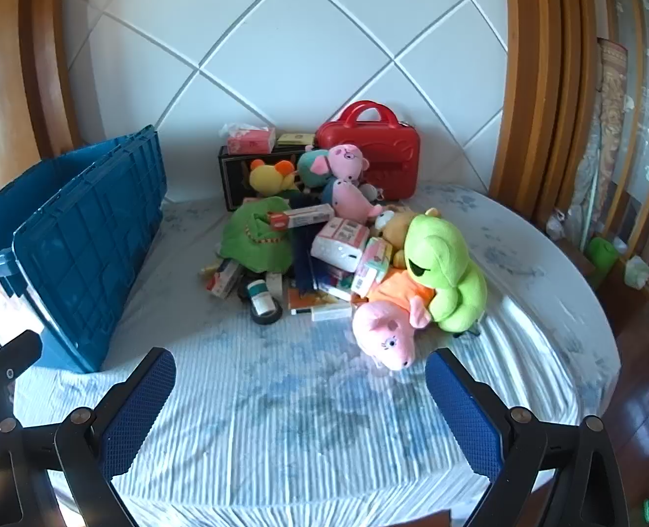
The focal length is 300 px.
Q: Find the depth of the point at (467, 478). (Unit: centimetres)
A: Approximately 31.1 cm
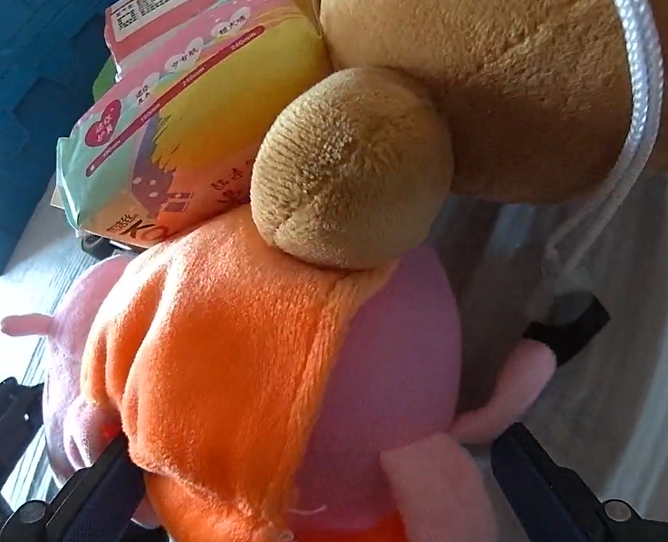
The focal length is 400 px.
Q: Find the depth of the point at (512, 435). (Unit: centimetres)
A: Approximately 9.1 cm
